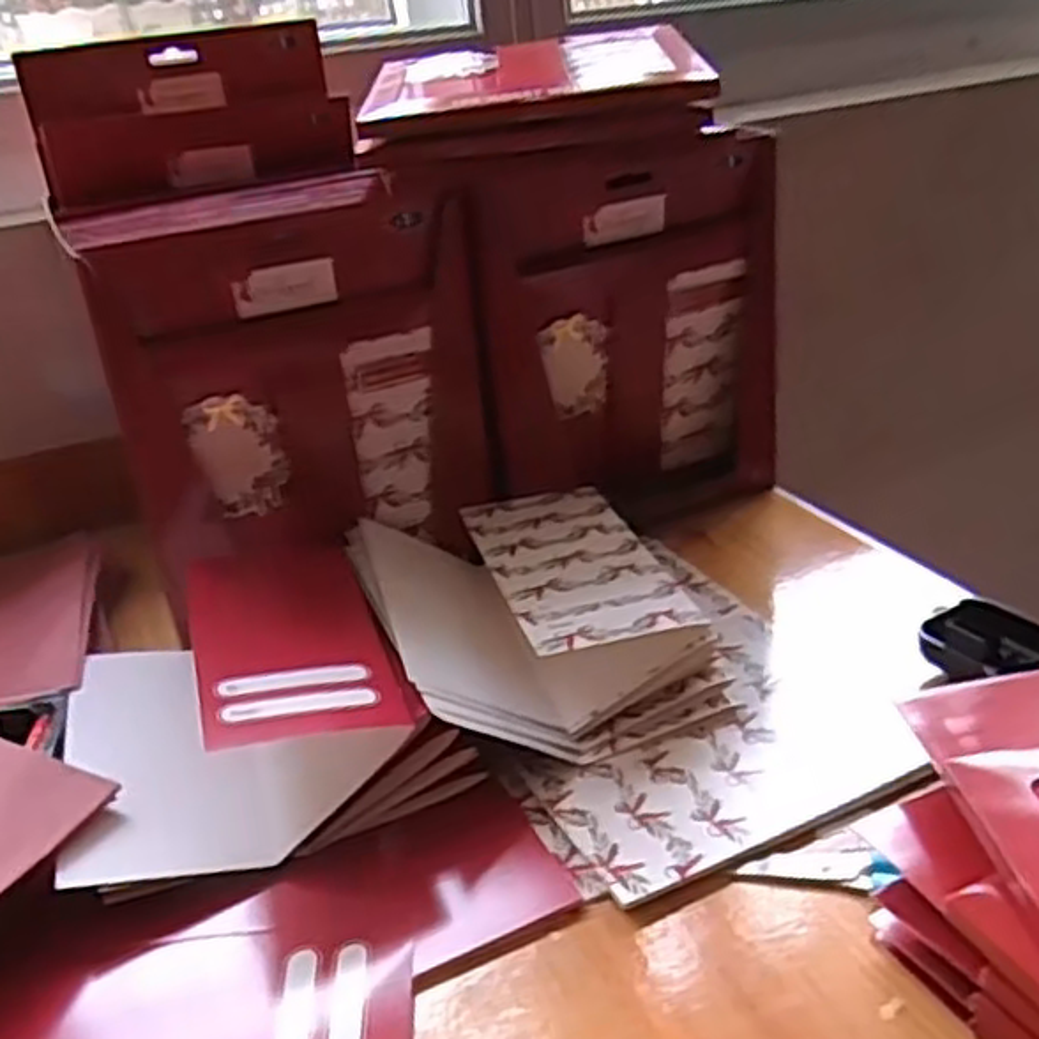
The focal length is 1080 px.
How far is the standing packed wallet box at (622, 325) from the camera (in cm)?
67.5
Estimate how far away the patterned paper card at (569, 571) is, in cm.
59.0
